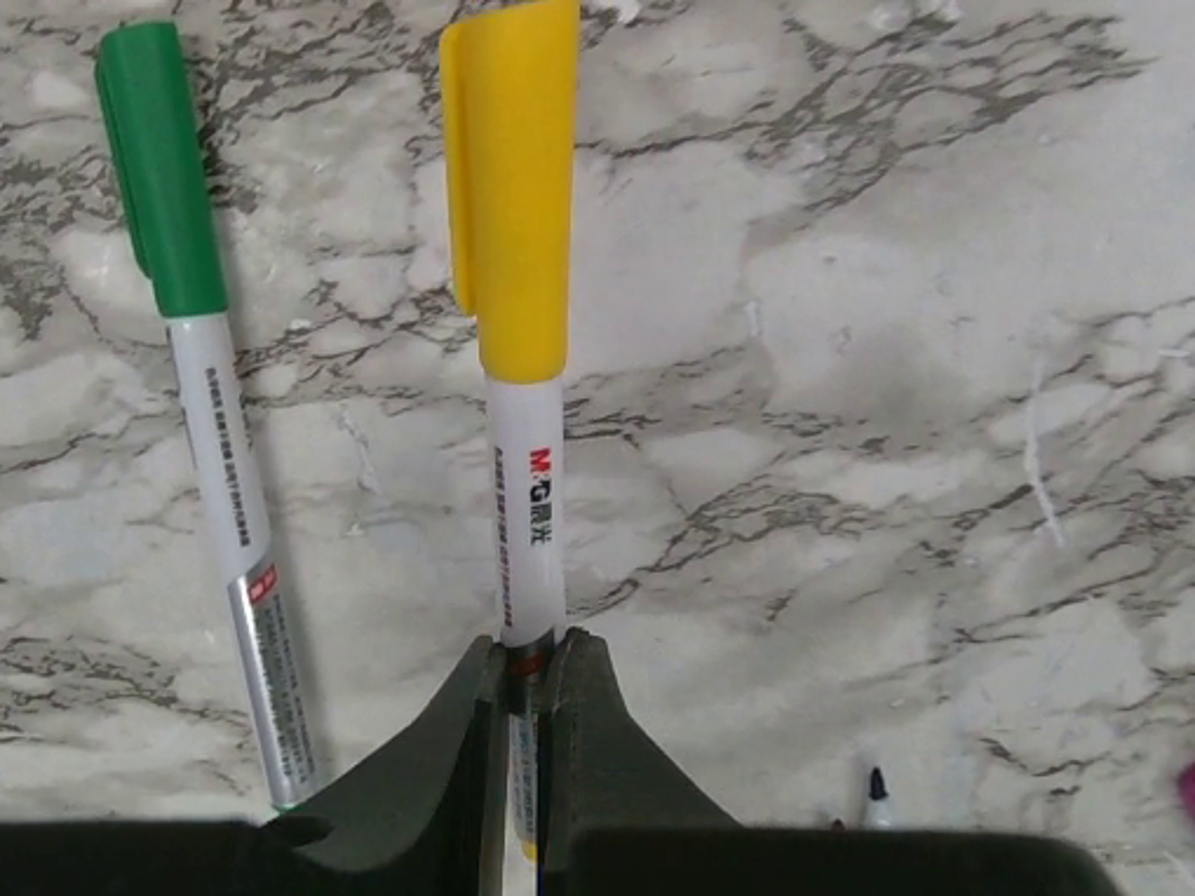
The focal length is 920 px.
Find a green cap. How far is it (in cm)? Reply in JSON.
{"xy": [139, 62], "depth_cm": 13.3}
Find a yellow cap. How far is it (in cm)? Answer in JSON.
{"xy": [505, 59], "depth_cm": 8.9}
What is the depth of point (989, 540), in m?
0.18
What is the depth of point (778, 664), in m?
0.19
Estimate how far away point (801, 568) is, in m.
0.18
